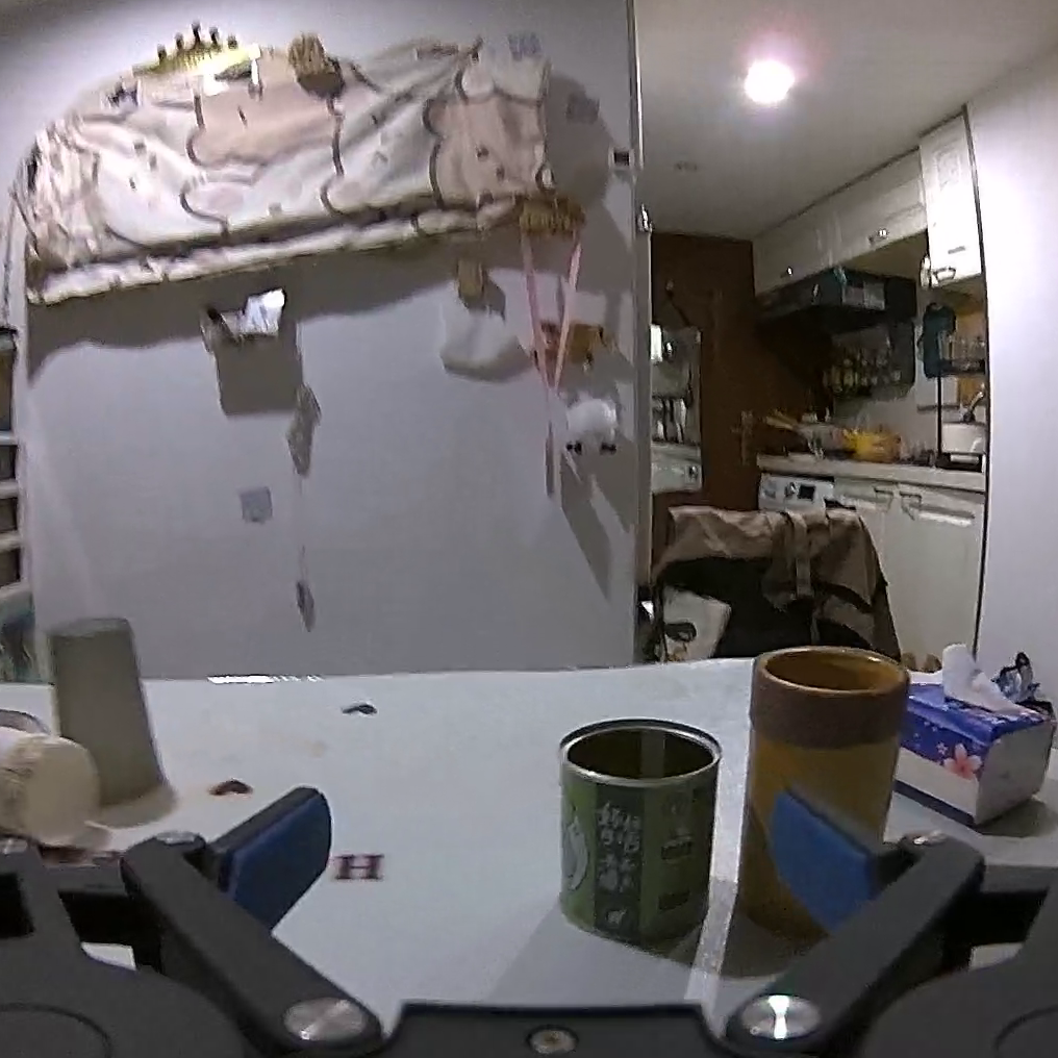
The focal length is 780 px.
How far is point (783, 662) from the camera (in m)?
0.355
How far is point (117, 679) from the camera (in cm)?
44.5
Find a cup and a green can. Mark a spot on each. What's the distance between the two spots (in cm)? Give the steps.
Cup: at (829, 711), depth: about 30.1 cm
Green can: at (655, 885), depth: about 32.1 cm
Offset in the image plane: about 10.4 cm
Depth offset = 32.1 - 30.1 = 2.0 cm
Straight-line distance = sqrt(offset in the image plane^2 + depth offset^2) = sqrt(10.4^2 + 2.0^2) = 10.6 cm
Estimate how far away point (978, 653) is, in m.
1.894
